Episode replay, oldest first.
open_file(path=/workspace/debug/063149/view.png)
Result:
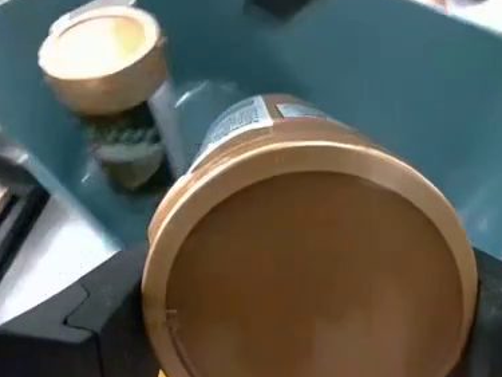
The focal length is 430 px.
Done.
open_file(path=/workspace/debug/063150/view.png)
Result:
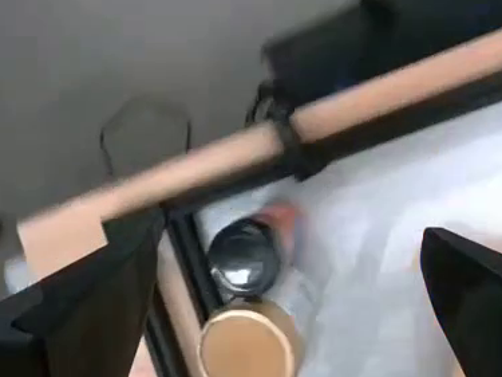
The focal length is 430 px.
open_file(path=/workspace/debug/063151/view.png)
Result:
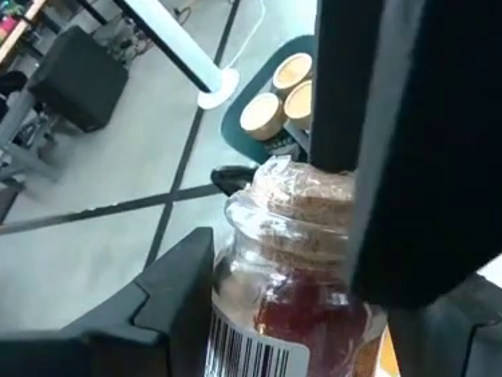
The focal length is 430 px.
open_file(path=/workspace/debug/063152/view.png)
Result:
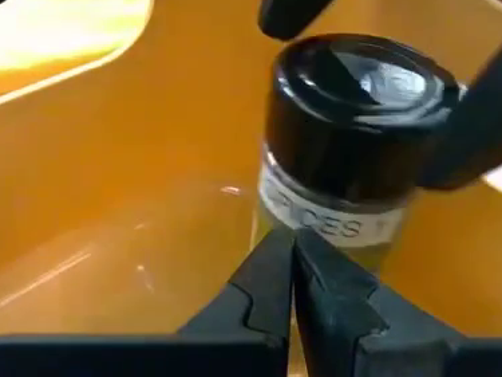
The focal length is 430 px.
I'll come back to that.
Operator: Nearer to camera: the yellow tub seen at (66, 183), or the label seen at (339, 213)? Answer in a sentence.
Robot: The closer one is the label.
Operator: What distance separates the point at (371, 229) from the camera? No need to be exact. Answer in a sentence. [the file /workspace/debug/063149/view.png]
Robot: The depth is 8 cm.
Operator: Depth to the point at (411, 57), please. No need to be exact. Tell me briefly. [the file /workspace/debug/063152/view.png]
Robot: Roughly 11 cm from the viewpoint.
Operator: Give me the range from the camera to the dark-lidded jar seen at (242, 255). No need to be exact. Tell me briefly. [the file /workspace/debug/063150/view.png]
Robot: Depth: 25 cm.
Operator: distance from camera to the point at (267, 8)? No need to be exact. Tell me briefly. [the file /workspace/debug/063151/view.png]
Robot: Roughly 302 cm.
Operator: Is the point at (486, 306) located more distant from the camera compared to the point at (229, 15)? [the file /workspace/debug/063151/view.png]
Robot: No
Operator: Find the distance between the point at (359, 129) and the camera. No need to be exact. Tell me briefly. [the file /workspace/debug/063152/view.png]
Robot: Roughly 9 cm from the viewpoint.
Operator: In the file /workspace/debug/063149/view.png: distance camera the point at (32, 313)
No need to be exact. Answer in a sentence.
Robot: The camera is 6 cm from the point at (32, 313).
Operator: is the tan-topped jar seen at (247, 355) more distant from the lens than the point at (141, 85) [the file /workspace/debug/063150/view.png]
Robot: No
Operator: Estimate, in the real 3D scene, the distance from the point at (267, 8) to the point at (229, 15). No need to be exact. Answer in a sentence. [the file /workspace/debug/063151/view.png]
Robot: It's about 44 cm.
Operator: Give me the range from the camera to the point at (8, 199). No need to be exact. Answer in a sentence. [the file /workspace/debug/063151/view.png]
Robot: It's about 380 cm away.
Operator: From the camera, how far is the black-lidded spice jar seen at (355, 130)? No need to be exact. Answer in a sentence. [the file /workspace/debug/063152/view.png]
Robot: That's 9 cm.
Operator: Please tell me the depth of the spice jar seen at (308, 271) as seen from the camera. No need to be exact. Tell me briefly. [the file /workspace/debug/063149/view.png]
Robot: Roughly 8 cm.
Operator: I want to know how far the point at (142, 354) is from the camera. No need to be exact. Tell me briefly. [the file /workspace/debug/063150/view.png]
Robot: 40 cm, roughly.
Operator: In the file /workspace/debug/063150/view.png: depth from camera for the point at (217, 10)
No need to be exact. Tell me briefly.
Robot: 122 cm from the camera.
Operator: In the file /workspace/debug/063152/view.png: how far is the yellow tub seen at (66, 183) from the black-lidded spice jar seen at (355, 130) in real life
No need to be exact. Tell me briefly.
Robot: 12 cm or so.
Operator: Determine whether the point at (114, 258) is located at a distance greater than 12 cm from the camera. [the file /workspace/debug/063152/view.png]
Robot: Yes
